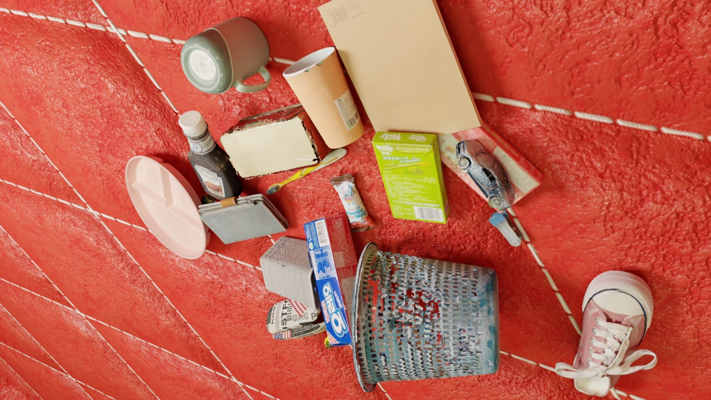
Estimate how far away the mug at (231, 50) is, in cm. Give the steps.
Opposite edges: (180, 56), (269, 56)
Actual size ≈ 12.6 cm
Size in pixels = 269 − 180 = 89 px
Focal length ≈ 510 px
Depth = focal length × actual size ÷ size in pixels = 510 × 12.6 ÷ 89 = 72.2 cm
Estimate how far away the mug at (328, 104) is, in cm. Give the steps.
Opposite edges: (306, 56), (352, 142)
Actual size ≈ 13.6 cm
Size in pixels = √((352 − 306)² + (142 − 56)²) = 98 px
Depth = focal length × actual size ÷ size in pixels = 510 × 13.6 ÷ 98 = 70.8 cm
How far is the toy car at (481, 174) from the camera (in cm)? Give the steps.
Opposite edges: (460, 141), (511, 205)
Actual size ≈ 10.4 cm
Size in pixels = √((511 − 460)² + (205 − 141)²) = 82 px
Depth = focal length × actual size ÷ size in pixels = 510 × 10.4 ÷ 82 = 64.7 cm
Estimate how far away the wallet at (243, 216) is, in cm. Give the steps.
Opposite edges: (205, 224), (277, 209)
Actual size ≈ 13.0 cm
Size in pixels = √((277 − 205)² + (224 − 209)²) = 74 px
Depth = focal length × actual size ÷ size in pixels = 510 × 13.0 ÷ 74 = 89.6 cm
